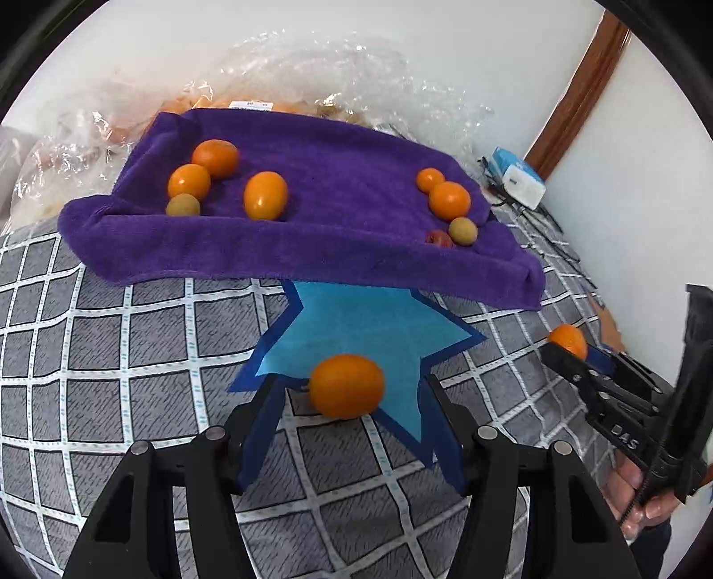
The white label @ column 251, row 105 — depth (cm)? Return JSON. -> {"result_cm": 24.3}
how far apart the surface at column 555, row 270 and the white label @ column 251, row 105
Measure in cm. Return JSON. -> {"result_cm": 42.4}
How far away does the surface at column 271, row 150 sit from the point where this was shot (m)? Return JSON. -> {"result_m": 0.241}
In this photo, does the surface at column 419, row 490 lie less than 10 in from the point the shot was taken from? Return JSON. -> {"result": true}
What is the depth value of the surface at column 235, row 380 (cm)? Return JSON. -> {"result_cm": 12.3}
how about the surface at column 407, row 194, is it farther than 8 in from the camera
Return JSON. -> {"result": true}
